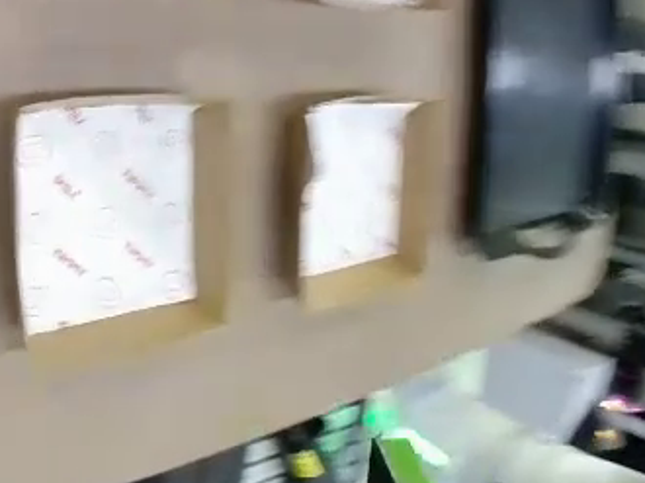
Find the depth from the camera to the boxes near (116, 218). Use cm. 39.6
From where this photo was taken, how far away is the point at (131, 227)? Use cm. 40.5
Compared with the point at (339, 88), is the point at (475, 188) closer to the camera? No
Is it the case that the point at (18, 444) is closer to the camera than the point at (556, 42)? Yes
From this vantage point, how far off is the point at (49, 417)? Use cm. 39.6
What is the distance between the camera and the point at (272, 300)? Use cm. 49.9
